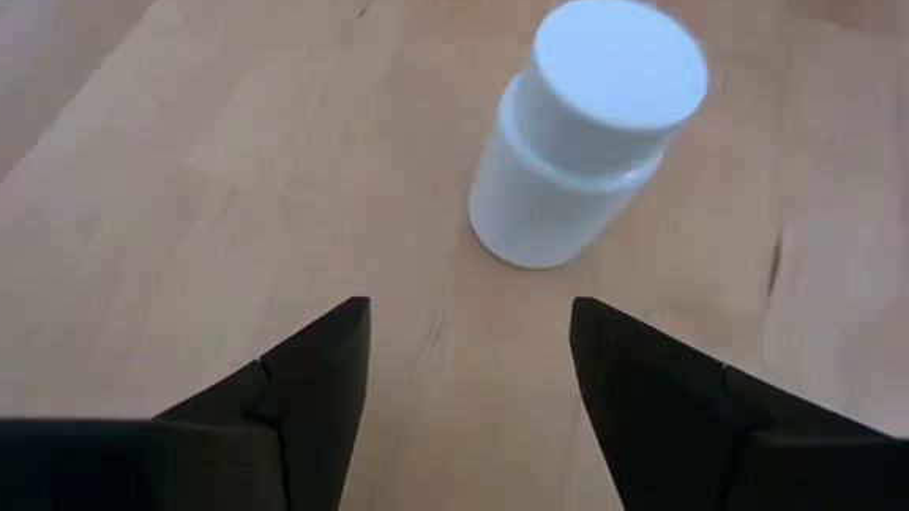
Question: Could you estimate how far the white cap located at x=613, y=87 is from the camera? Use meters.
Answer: 0.099 meters

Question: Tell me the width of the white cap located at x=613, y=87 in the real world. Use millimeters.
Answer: 32 millimeters

